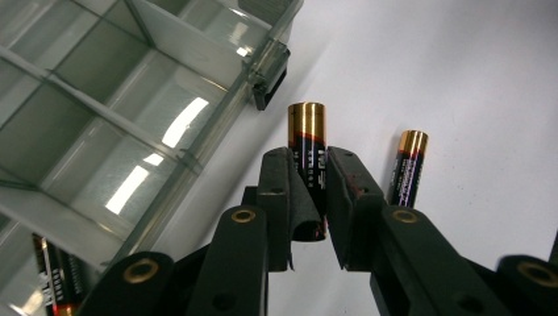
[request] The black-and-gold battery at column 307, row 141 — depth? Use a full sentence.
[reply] The black-and-gold battery at column 307, row 141 lies at roughly 12.2 centimetres from the camera.
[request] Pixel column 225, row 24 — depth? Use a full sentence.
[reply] Pixel column 225, row 24 lies at roughly 24.0 centimetres from the camera.
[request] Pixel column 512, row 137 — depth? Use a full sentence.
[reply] Pixel column 512, row 137 lies at roughly 27.2 centimetres from the camera.
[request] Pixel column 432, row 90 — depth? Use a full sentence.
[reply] Pixel column 432, row 90 lies at roughly 28.3 centimetres from the camera.
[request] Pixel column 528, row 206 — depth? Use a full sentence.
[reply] Pixel column 528, row 206 lies at roughly 25.2 centimetres from the camera.
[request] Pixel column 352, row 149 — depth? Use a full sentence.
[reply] Pixel column 352, row 149 lies at roughly 22.5 centimetres from the camera.
